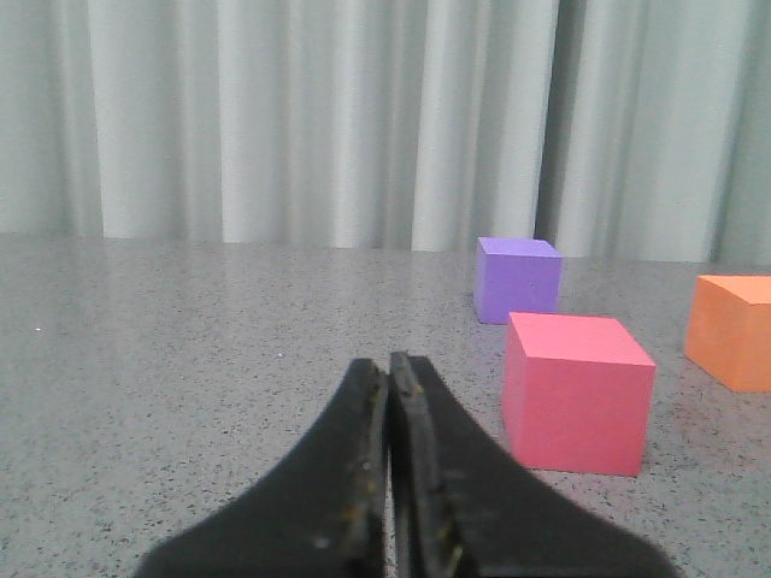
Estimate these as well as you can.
Can you measure the orange cube at 729,328 to the reddish-pink cube at 576,373? Use a full sentence.
The Euclidean distance from the orange cube at 729,328 to the reddish-pink cube at 576,373 measures 17.5 centimetres.
How about the reddish-pink cube at 576,373, does it exceed 20 centimetres across? Answer yes or no.
no
At what distance from the camera does the orange cube at 729,328 appear? Use a full sentence.
Looking through the camera, the orange cube at 729,328 is about 39.3 centimetres away.
Camera distance of the purple cube at 518,270? Use a full sentence.
The camera is separated from the purple cube at 518,270 by 47.6 centimetres.
